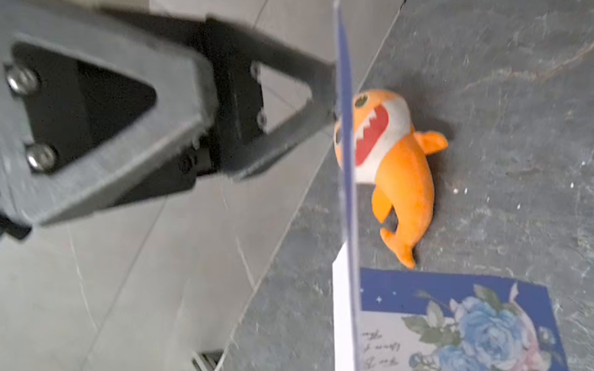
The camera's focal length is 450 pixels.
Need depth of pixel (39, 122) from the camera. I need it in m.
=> 0.150 meters.
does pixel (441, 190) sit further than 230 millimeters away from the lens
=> Yep.
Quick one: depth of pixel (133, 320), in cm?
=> 74.3 centimeters.
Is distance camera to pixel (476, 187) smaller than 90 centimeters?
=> Yep.
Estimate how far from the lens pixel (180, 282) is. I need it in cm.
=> 76.3 centimeters.
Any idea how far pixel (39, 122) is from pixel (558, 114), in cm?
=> 50.1 centimeters.
